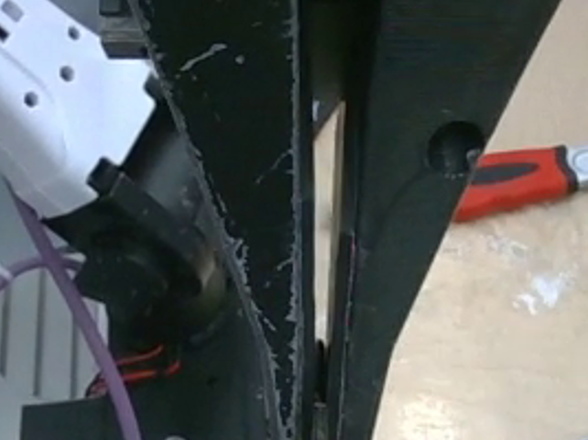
Estimate the distance from the camera to the point at (x=104, y=124). Use centimeters. Round it. 38 centimetres.
how much deeper in the frame is the point at (x=571, y=177) than the point at (x=371, y=322)
Use centimeters. Round it. Depth difference is 38 centimetres.
Tell me the distance from the viewpoint to the point at (x=27, y=31). Use centimeters. Round it. Its depth is about 37 centimetres.
